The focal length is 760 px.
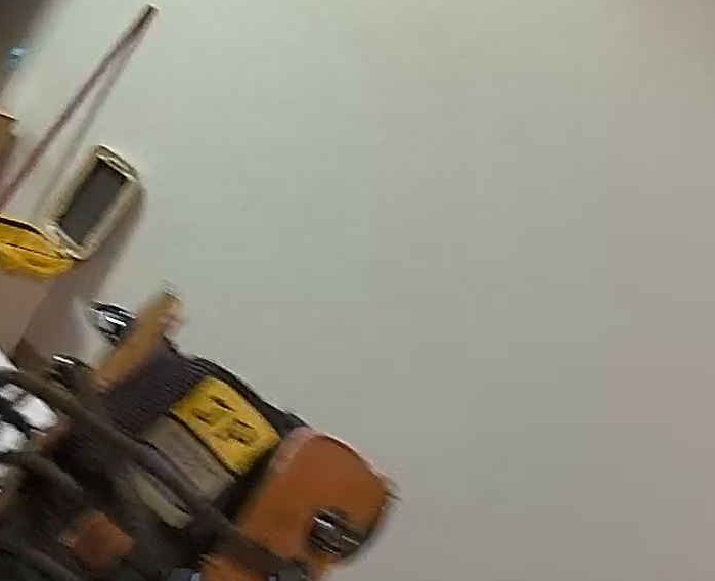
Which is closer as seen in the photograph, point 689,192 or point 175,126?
point 689,192

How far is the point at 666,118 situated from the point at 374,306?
0.835 m

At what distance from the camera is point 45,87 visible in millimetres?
2204

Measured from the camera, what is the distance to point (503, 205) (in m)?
1.734

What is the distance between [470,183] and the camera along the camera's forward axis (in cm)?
176.2

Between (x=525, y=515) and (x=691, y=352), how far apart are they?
1.716 ft

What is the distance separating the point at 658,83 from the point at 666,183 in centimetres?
24.5

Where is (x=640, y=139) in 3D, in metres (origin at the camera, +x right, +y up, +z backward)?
(0.659, 0.364, -1.659)

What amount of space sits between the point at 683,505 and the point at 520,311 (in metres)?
0.568

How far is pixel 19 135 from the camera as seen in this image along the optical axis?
2212 mm

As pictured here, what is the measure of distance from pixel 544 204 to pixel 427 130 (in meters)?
0.331

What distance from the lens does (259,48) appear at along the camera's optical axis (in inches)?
77.91

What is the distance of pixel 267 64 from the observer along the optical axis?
196.3cm

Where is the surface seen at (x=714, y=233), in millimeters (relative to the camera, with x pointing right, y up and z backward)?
(808, 154, -1586)

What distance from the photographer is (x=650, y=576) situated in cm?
151.6

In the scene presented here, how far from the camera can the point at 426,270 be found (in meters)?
1.771

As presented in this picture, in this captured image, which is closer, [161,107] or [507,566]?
[507,566]

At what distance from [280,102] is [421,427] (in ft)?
2.934

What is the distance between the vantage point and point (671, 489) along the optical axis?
5.035 ft

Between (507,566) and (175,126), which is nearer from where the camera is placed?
(507,566)

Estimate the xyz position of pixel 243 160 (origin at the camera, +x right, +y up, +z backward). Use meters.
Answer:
(-0.286, 0.343, -1.949)
